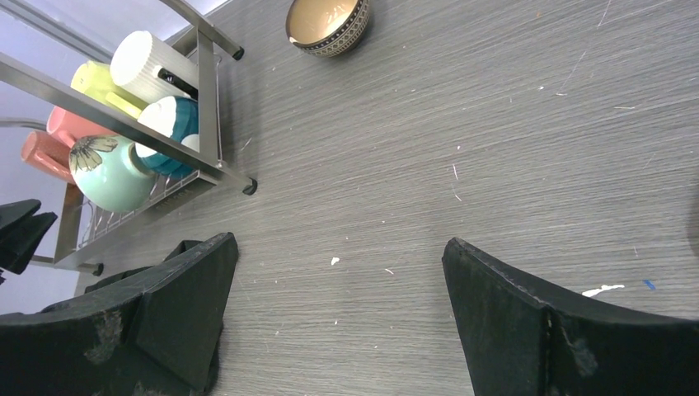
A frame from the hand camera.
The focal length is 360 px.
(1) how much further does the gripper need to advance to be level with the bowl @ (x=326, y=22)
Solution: Estimated 13.4 in.
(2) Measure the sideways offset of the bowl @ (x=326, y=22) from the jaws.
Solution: About 0.7 in left, I think.
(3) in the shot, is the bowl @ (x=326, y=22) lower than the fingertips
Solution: No.
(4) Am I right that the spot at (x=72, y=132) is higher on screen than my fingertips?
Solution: Yes.
